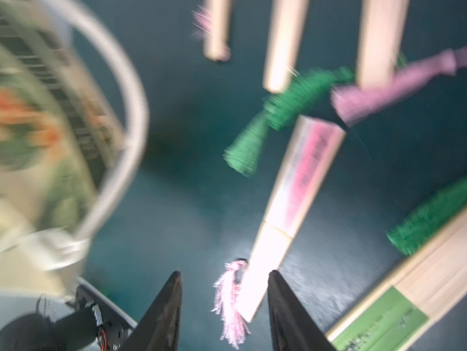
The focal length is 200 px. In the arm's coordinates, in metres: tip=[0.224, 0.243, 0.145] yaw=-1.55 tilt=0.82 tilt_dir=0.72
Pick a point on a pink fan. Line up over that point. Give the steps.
Pink fan: pixel (300, 176)
Where the gripper would land: (292, 240)
Gap right in the image ≈ 0.010 m
Gap up in the image ≈ 0.062 m
Image right, in the arm's axes = (cos(yaw), sin(yaw)) = (cos(-1.55), sin(-1.55)) = (0.021, -1.000)
Image up, in the arm's axes = (-sin(yaw), cos(yaw)) = (1.000, 0.021)
Move = gap right × image right + gap up × image up = 0.010 × (0.021, -1.000) + 0.062 × (1.000, 0.021) = (0.062, -0.009) m
Target = tip + move = (0.224, 0.243) + (0.062, -0.009) = (0.286, 0.234) m
Distance to move = √(0.062² + (-0.009)²) = 0.063 m
Lined up before the move (within 0.02 m)? 0.063 ≥ 0.02, so no
